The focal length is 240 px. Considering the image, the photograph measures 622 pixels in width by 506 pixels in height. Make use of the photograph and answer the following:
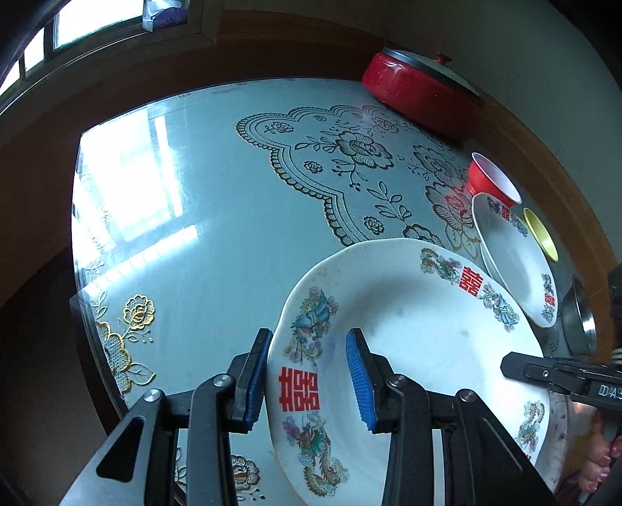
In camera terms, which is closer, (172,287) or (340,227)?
(172,287)

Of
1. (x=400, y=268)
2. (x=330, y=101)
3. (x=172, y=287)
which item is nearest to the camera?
(x=172, y=287)

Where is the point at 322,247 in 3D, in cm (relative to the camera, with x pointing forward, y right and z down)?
(19.2, 1.0, -1.8)

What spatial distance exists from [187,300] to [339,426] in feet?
0.41

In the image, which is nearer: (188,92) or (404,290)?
(404,290)

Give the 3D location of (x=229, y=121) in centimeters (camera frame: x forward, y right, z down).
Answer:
(26.8, -11.0, -20.3)

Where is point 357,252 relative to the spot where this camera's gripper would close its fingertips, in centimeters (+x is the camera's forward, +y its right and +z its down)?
(2.4, 3.1, -4.6)

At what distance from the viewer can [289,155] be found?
0.25 meters

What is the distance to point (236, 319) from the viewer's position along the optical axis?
0.486ft

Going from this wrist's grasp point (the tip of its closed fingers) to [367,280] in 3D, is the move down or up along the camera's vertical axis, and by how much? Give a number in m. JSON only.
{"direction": "up", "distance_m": 0.028}

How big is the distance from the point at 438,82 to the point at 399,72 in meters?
0.09

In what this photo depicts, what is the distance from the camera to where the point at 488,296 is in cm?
16.2

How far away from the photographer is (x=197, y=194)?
0.631 feet

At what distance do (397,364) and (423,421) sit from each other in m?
0.09

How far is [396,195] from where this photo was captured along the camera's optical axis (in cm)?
25.7

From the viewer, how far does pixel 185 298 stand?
146mm

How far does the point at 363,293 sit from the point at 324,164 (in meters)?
0.17

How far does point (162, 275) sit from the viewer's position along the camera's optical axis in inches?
5.87

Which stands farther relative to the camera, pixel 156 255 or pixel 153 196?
pixel 153 196

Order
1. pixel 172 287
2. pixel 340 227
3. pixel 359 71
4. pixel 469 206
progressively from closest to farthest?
pixel 172 287 < pixel 340 227 < pixel 469 206 < pixel 359 71

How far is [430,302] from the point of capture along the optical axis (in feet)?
0.57

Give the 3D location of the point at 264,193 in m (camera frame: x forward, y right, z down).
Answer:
(0.210, -0.041, -0.071)

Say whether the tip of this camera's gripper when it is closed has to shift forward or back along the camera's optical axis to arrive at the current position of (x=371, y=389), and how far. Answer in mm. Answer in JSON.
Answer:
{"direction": "back", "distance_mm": 56}

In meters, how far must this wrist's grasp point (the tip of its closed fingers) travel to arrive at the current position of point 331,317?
0.02

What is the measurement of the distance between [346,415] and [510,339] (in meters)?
0.15

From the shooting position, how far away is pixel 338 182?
0.24 m

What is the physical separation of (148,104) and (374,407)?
0.50m
